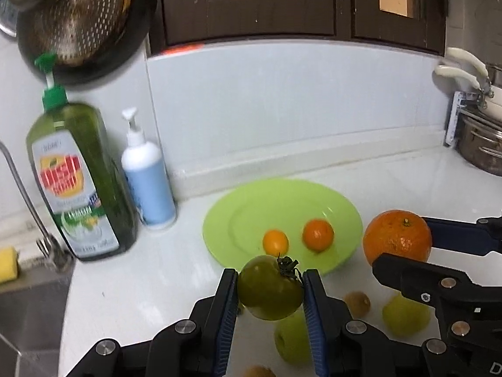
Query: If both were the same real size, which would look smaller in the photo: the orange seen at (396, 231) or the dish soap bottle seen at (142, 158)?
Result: the dish soap bottle
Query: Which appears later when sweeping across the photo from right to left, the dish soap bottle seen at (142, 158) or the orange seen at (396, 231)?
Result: the dish soap bottle
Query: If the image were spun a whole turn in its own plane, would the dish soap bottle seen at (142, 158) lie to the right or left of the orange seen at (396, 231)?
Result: left
